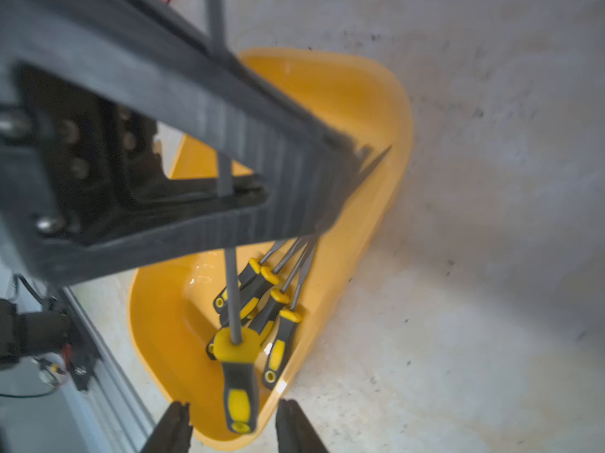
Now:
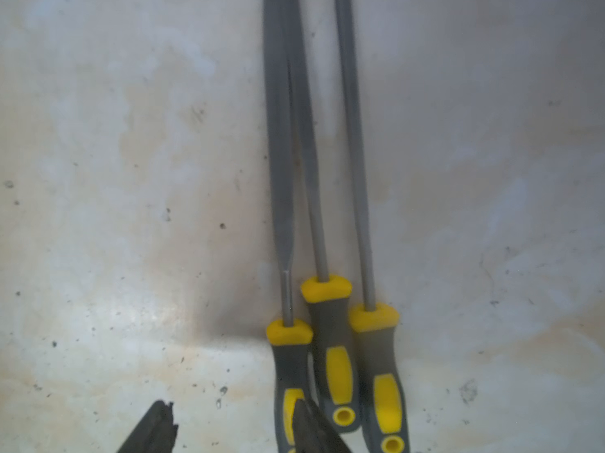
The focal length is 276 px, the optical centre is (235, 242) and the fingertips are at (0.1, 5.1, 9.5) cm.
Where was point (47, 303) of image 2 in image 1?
[423, 337]
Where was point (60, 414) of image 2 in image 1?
[375, 407]
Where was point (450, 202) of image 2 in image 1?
out of view
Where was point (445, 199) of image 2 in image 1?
out of view
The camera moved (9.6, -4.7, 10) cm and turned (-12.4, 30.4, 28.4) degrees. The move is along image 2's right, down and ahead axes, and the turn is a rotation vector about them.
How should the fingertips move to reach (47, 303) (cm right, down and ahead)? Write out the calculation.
In image 1: (423, 337)
Lens distortion: small
Corrected for the turn = (423, 337) rotated by (12.4, -30.4, -28.4) degrees = (260, 216)
Disparity in x = 260 - 47 = 213 px
Pixels from centre = 260 - 235 = 25 px
Depth = (focal length * move right - pixels from centre * move ahead) / disparity = (276 * 9.6 - 25 * 10) / 213 = (2649.6 - 250) / 213 = 2399.6 / 213 = 11.3 cm
Right of the camera: about -7.7 cm
Down from the camera: about 2.3 cm
From the fingertips = (right, down, depth) - fingertips = (-7.7, 2.3, 11.3) - (0.1, 5.1, 9.5) = (-7.8, -2.8, 1.8) cm
Would closing now pinch that exact spot? no
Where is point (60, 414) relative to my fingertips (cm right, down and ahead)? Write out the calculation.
In image 1: (375, 407)
Lens distortion: small
Corrected for the turn = (375, 407) rotated by (12.4, -30.4, -28.4) degrees = (253, 283)
Disparity in x = 253 - 60 = 193 px
Pixels from centre = 253 - 235 = 18 px
Depth = (focal length * move right - pixels from centre * move ahead) / disparity = (276 * 9.6 - 18 * 10) / 193 = (2649.6 - 180) / 193 = 2469.6 / 193 = 12.8 cm
Right of the camera: about -8.1 cm
Down from the camera: about 7.5 cm
From the fingertips = (right, down, depth) - fingertips = (-8.1, 7.5, 12.8) - (0.1, 5.1, 9.5) = (-8.2, 2.4, 3.3) cm
Would closing now pinch that exact spot? no
